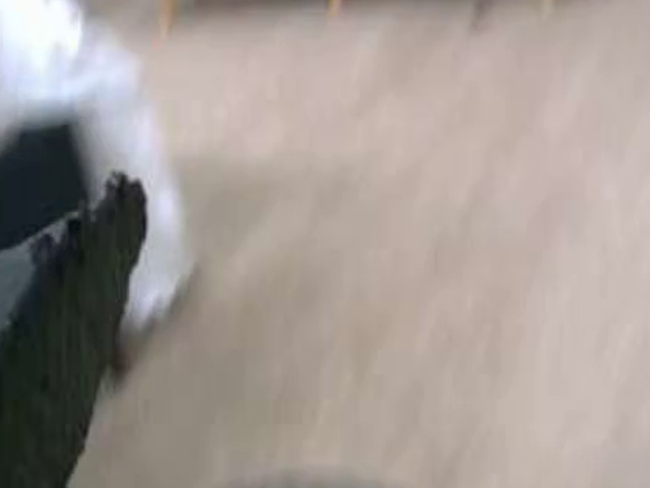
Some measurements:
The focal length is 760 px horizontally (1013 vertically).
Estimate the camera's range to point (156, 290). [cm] 119.9 cm.
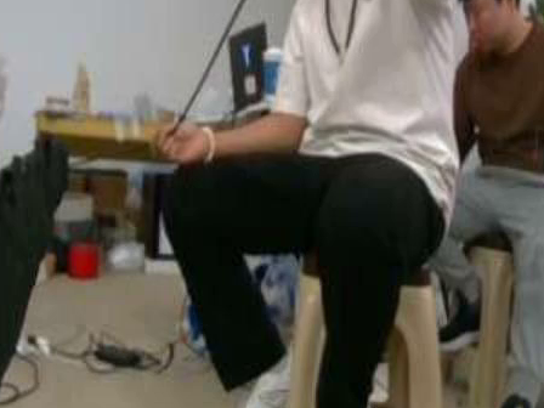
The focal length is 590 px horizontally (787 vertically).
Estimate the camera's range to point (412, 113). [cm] 124.9 cm.
